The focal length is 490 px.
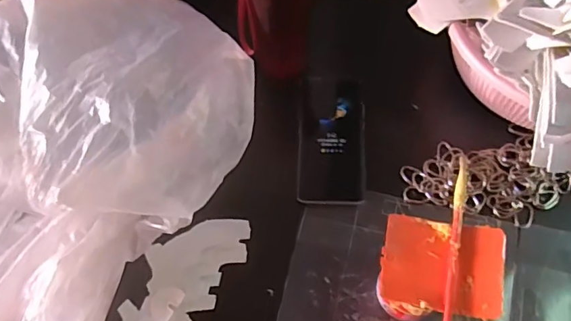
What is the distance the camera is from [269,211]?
525 mm

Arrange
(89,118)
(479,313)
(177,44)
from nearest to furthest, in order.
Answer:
1. (479,313)
2. (89,118)
3. (177,44)

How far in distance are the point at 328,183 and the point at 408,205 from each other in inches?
3.52

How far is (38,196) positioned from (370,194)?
1.066ft

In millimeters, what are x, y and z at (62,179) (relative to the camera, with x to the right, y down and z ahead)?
(-197, 17, 431)

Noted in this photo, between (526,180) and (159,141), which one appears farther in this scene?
(526,180)

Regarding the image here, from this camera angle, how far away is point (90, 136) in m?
0.433

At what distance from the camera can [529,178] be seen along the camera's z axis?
1.706 ft

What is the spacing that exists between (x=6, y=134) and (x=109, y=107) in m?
0.142

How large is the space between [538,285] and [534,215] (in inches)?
2.97

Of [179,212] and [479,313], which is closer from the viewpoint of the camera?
[479,313]

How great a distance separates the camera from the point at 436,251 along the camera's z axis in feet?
1.401

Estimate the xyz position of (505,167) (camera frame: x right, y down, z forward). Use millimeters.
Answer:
(238, 9, 527)

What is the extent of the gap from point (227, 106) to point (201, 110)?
0.027 meters

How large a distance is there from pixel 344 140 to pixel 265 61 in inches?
5.55

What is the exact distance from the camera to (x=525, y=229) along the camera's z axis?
1.647 feet

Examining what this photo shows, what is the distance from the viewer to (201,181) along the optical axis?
46.5cm

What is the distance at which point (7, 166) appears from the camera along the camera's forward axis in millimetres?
499

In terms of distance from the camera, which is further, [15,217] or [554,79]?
[15,217]

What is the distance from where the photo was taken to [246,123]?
496 mm

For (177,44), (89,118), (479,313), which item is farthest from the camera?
(177,44)

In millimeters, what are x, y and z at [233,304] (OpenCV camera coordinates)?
(-53, 146, 483)

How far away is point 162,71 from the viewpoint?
1.527ft
